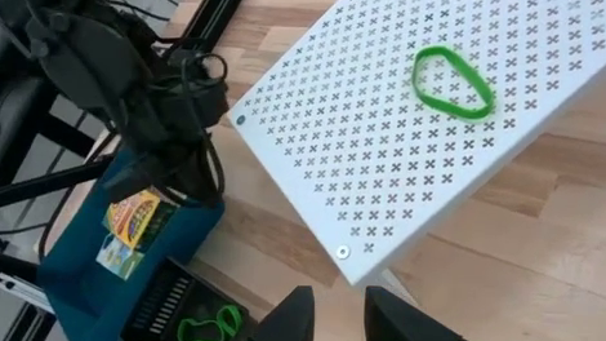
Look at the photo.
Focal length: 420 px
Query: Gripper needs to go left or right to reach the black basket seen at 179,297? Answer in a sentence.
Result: In the photo, the black basket seen at 179,297 is found to the left of the gripper.
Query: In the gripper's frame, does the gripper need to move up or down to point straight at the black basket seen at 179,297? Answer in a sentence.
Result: In the gripper's own frame, the vertical direction toward the black basket seen at 179,297 is down.
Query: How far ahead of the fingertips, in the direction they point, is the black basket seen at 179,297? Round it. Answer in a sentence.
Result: Moving straight along its axis, the tool tip reaches the level of the black basket seen at 179,297 after 35 cm.
